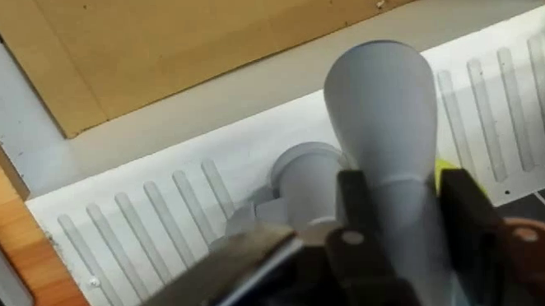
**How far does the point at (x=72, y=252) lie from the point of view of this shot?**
37.9 cm

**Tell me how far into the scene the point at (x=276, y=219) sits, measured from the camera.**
31.5 cm

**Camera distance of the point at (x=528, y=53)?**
34.7 cm

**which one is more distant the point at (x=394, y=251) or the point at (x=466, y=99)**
the point at (x=466, y=99)

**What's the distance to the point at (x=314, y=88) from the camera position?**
35.2 cm

